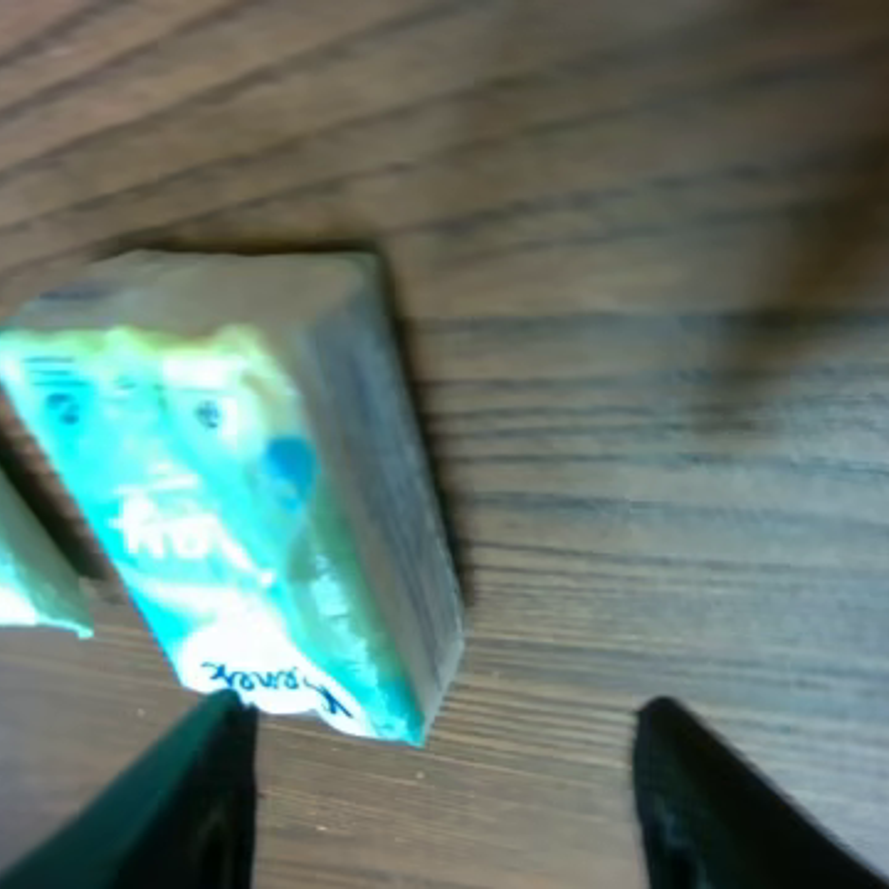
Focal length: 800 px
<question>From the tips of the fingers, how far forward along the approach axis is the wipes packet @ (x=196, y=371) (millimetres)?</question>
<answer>about 14 millimetres</answer>
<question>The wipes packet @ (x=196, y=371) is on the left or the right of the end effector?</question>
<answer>left</answer>
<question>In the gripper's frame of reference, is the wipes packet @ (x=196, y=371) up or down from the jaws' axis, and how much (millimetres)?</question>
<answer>up 40 millimetres</answer>
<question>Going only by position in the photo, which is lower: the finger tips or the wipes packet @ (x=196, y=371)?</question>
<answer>the finger tips</answer>
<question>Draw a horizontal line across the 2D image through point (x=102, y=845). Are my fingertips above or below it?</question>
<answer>above</answer>
